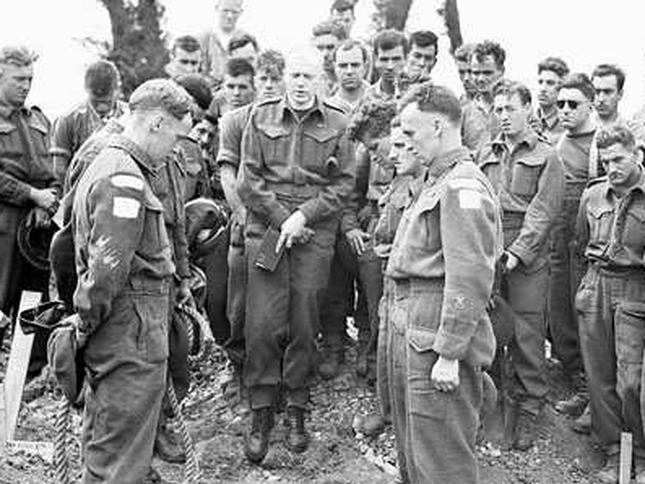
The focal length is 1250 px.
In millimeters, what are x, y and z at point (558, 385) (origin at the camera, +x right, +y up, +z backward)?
(1777, -1084, -9339)

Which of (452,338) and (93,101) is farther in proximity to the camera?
(93,101)

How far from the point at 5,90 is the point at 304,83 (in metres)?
2.24

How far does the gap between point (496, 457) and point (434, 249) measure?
9.03ft

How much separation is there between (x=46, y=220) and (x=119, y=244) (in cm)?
315

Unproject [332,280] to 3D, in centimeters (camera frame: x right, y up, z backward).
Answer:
(7, -28, -912)

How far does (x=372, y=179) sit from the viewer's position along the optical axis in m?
8.91

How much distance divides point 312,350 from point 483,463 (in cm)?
143

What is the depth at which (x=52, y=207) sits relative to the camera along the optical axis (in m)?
8.90

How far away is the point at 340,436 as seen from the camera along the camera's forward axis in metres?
8.93

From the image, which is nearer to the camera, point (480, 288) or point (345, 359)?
point (480, 288)

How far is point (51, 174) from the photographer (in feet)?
30.4

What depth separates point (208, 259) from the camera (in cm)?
938

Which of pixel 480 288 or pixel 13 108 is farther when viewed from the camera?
pixel 13 108

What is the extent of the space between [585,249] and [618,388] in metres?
0.98

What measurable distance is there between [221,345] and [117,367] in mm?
3455

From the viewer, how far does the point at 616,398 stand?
8402 mm

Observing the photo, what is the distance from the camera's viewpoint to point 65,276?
6606 mm

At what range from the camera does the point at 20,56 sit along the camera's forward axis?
905cm

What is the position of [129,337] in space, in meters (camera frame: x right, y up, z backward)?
(-0.93, -0.46, -6.03)

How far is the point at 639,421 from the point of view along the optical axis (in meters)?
8.14
